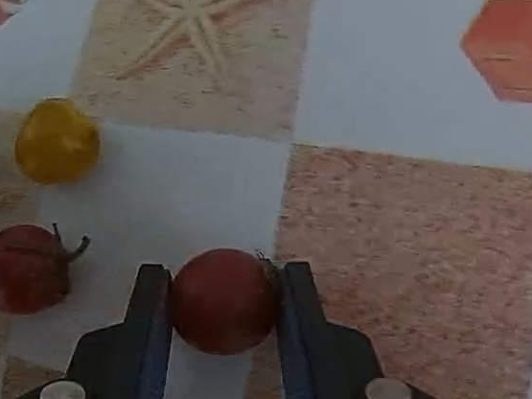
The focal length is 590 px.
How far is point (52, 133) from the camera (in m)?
0.14
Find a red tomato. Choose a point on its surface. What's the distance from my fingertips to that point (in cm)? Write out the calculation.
Where the fingertips would meet: pixel (225, 297), depth: about 12.9 cm
Red tomato: pixel (223, 298), depth: about 11.0 cm
Forward = object depth - fingertip depth = 11.0 - 12.9 = -1.9 cm
Right of the fingertips: about 0.0 cm
Down from the fingertips: about -0.5 cm
Distance = sqrt(forward^2 + right^2 + down^2) = sqrt((-1.9)^2 + 0.0^2 + (-0.5)^2) = 2.0 cm
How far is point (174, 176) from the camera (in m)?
0.14
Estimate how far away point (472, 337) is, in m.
0.12
